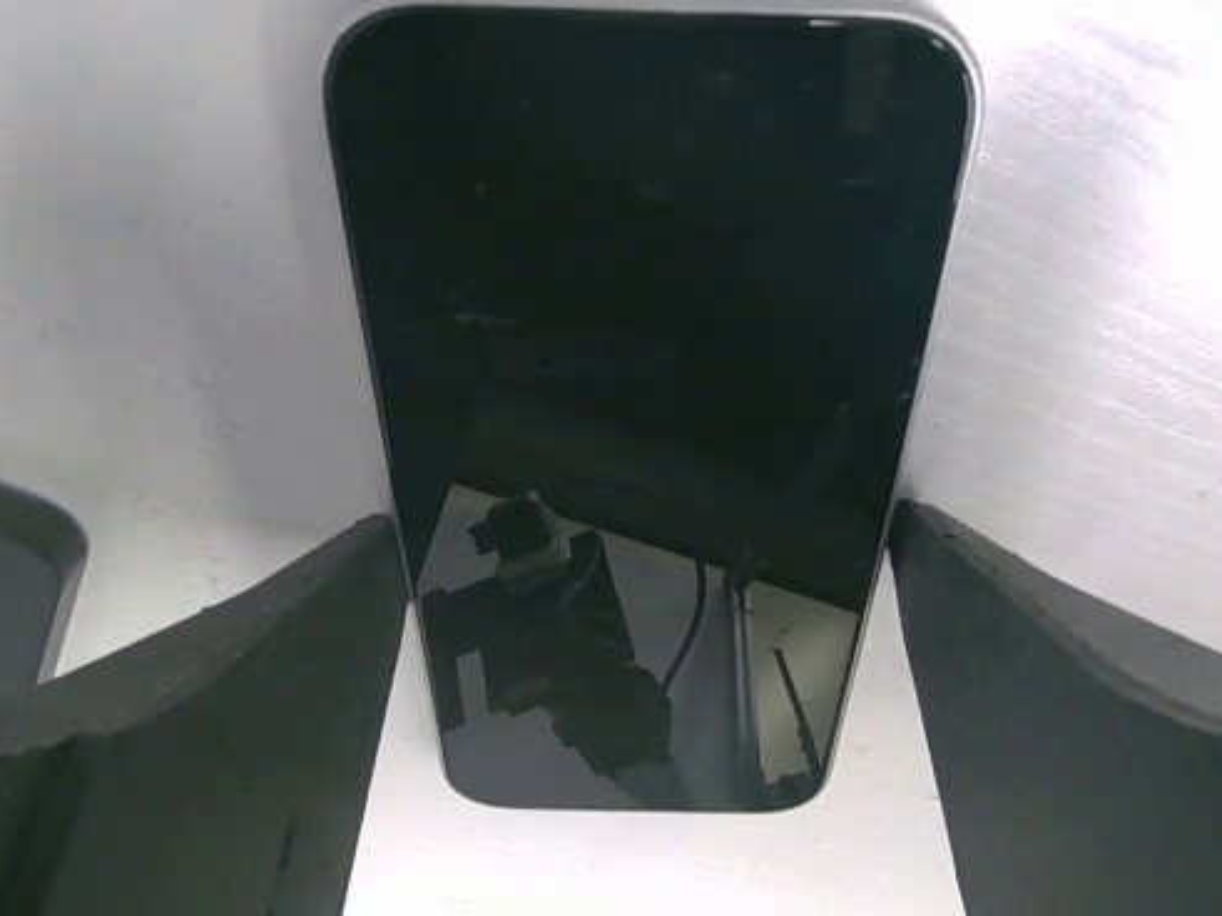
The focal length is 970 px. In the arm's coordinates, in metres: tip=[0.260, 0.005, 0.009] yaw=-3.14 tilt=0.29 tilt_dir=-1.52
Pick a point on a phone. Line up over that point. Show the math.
Phone: pixel (650, 349)
Where the gripper would land: (648, 526)
Error right in the picture ≈ 0.000 m
Error up in the picture ≈ 0.036 m
Picture right, in the arm's axes = (cos(yaw), sin(yaw)) = (cos(-3.14), sin(-3.14)) = (-1.000, -0.002)
Picture up, in the arm's axes = (-sin(yaw), cos(yaw)) = (0.002, -1.000)
Move = error right × picture right + error up × picture up = 0.000 × (-1.000, -0.002) + 0.036 × (0.002, -1.000) = (0.000, -0.036) m
New position = tip + move = (0.260, 0.005) + (0.000, -0.036) = (0.260, -0.031) m
Distance to move = √(0.000² + (-0.036)²) = 0.036 m
Already lined up (within 0.02 m)? 0.036 ≥ 0.02, so no
